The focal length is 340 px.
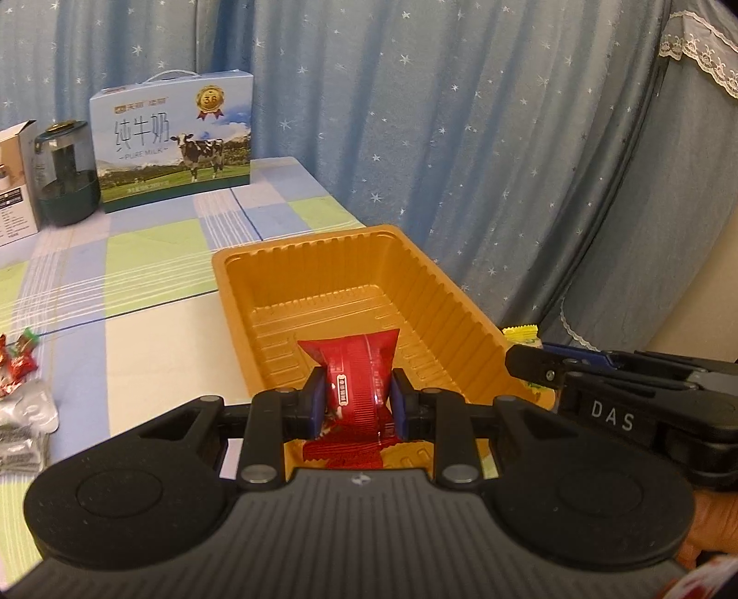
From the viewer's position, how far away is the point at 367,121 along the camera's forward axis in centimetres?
75.1

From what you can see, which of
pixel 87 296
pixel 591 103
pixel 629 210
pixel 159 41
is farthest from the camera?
pixel 629 210

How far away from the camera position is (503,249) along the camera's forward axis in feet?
3.435

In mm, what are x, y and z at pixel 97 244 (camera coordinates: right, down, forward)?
(-382, -69, 391)

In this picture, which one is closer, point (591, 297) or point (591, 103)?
point (591, 103)

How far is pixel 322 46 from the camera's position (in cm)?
60.7

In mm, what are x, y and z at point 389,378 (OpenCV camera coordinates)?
(12, 36, 142)

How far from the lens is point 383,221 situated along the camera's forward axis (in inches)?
36.78

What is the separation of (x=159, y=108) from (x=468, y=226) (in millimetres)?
931

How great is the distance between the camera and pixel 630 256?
0.790 meters

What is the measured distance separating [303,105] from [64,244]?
570mm

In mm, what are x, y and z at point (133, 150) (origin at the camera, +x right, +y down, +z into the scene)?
(-359, -223, 426)

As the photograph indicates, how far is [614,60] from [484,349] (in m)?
1.080

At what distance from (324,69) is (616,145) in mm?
934

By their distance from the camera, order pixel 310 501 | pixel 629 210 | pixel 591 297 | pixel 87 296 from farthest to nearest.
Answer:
1. pixel 591 297
2. pixel 629 210
3. pixel 87 296
4. pixel 310 501

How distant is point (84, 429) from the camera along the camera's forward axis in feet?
0.685

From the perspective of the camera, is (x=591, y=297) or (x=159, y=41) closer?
(x=159, y=41)

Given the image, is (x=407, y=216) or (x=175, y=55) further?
(x=407, y=216)

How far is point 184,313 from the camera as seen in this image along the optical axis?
1.094 feet

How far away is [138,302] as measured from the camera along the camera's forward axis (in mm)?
331

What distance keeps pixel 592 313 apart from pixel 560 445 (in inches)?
45.06

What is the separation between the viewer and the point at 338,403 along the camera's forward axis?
0.133m

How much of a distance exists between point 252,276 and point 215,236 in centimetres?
15.3
